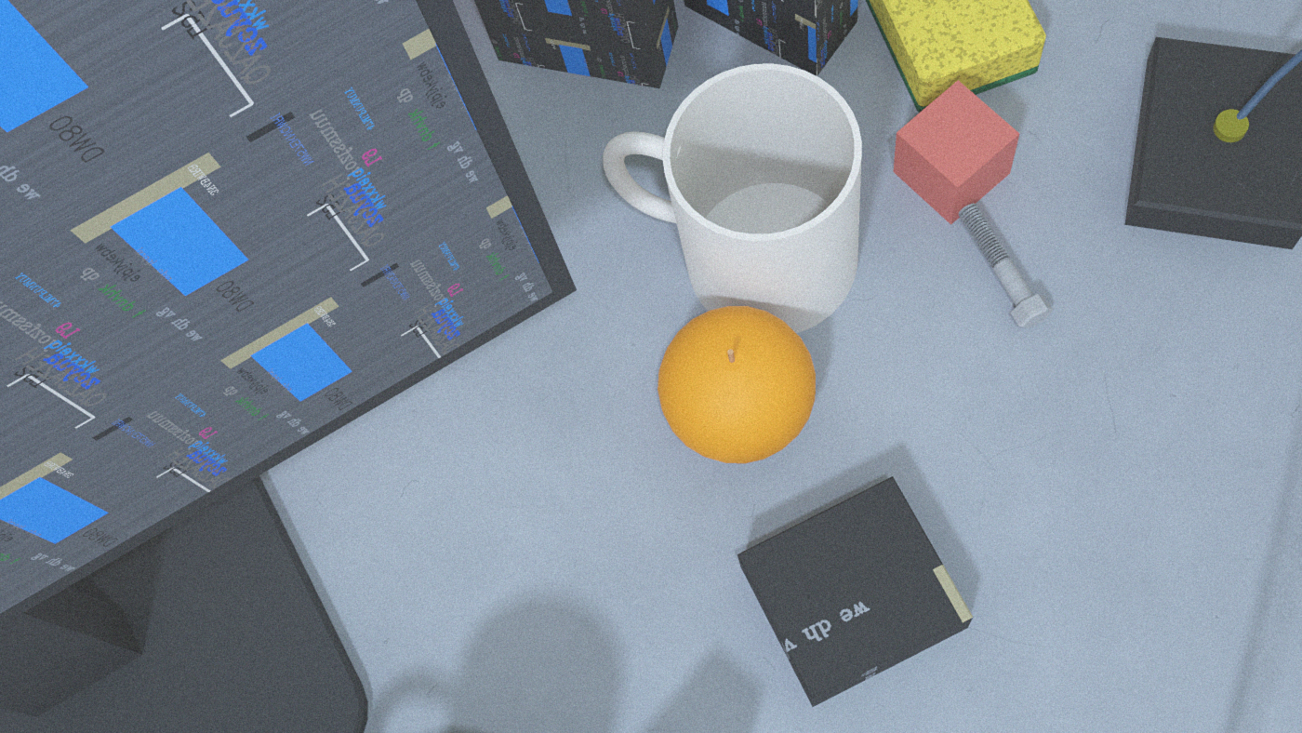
depth of the mug at (758, 182): 72.5 cm.
the cube at (954, 152) range from camera: 68.0 cm.
estimated 3D distance, the bolt at (1005, 270) to the spot at pixel (474, 626): 30.0 cm.
the spot at pixel (28, 375) vs the box at (854, 591) farther: The box at (854, 591).
the bolt at (1005, 270) observed depth: 68.7 cm.
camera depth of the spot at pixel (1250, 509): 64.8 cm.
